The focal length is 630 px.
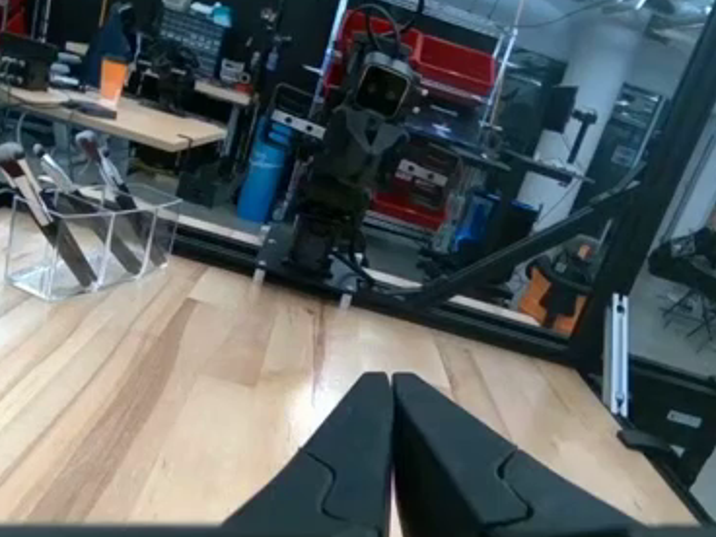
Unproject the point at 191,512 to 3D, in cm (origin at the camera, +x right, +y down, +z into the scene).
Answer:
(-9.4, 13.9, 34.8)

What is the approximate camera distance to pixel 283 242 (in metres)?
0.825

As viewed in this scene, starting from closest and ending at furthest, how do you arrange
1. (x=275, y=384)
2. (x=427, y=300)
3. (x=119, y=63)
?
(x=275, y=384)
(x=427, y=300)
(x=119, y=63)

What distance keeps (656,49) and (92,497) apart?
468.9cm

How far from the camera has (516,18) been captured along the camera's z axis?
421.3 centimetres

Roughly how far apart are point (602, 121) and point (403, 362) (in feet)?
13.094

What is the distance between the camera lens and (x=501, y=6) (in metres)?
4.255

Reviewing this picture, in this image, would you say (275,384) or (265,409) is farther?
(275,384)

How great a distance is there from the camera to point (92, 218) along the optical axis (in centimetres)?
57.0

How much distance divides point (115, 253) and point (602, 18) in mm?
4358

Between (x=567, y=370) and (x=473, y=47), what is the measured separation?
3.771m

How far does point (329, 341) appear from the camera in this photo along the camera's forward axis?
0.646 m

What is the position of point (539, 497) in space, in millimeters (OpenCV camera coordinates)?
(18, 23, 64)

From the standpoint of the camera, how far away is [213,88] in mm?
3371

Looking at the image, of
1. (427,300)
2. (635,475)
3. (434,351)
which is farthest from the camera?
(427,300)

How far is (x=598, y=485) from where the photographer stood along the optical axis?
531 millimetres

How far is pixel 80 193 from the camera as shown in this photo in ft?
1.929

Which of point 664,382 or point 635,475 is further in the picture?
point 664,382

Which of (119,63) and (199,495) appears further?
(119,63)

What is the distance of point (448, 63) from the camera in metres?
4.097

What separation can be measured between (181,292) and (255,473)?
11.53 inches

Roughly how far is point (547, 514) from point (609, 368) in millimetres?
740

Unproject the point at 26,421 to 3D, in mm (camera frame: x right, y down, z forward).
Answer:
(-206, 95, 378)
